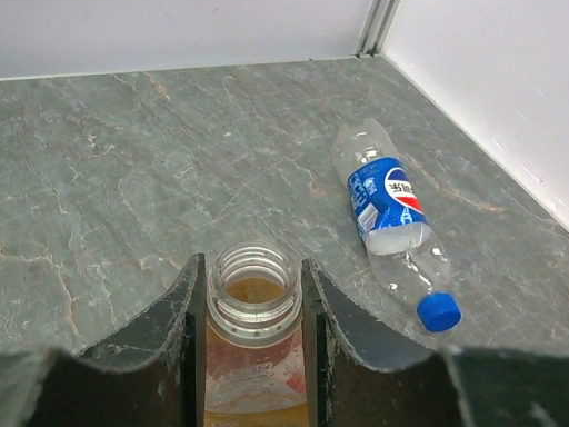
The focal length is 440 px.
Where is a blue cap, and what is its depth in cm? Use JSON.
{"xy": [437, 309], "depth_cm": 33.3}
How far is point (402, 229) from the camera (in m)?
0.381
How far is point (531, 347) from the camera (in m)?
0.376
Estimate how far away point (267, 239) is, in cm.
40.8
